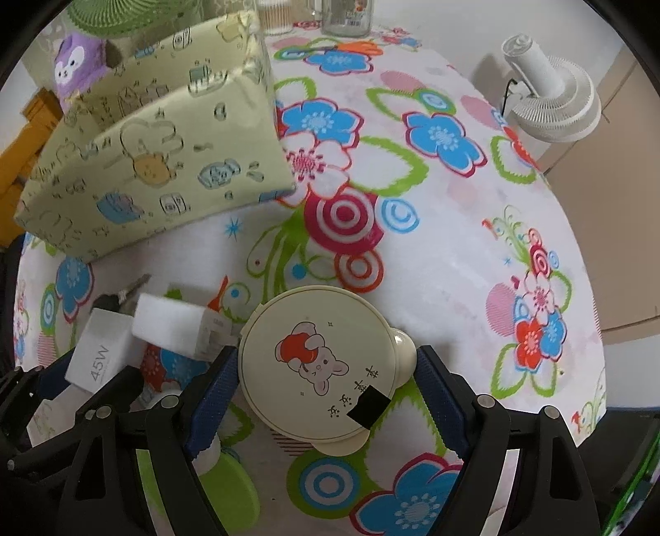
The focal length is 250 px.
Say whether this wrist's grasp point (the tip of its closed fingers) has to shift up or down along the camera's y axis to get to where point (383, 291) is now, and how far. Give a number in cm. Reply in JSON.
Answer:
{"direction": "up", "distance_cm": 3.1}

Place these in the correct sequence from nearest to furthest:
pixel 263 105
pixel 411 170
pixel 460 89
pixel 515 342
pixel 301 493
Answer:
pixel 263 105 < pixel 301 493 < pixel 515 342 < pixel 411 170 < pixel 460 89

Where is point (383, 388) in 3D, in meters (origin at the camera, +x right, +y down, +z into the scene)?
(0.025, 0.047, 0.105)

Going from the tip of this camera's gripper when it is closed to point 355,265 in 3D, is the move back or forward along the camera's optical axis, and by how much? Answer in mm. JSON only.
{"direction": "forward", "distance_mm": 24}

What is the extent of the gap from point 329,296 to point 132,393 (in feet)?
0.405

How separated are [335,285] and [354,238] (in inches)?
1.31

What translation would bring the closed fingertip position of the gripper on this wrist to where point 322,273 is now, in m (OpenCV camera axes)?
(-0.004, -0.042, 0.023)

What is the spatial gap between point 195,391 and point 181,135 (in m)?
0.107

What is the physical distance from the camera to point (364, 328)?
0.111m

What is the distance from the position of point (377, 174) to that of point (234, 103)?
0.386 feet

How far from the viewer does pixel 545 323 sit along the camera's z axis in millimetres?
142

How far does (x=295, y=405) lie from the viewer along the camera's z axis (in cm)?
10.3

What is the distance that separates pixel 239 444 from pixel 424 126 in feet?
0.942

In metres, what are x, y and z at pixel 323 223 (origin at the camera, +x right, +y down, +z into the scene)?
(-0.003, -0.038, 0.161)

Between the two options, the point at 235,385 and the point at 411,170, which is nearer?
the point at 235,385

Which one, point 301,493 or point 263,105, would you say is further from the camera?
point 301,493

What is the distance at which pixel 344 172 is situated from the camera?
17.2cm

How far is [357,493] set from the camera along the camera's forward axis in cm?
11.6

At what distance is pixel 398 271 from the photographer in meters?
0.152

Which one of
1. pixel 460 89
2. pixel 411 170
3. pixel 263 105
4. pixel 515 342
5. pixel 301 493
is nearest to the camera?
pixel 263 105

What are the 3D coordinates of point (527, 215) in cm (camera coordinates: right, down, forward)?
(17.5, -5.8, 16.6)

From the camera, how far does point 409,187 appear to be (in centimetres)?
16.9

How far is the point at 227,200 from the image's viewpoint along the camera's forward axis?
14.3 cm

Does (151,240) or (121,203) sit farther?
(151,240)

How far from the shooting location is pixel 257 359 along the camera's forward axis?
108mm

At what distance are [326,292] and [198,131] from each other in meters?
0.095

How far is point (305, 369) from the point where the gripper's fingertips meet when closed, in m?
0.025
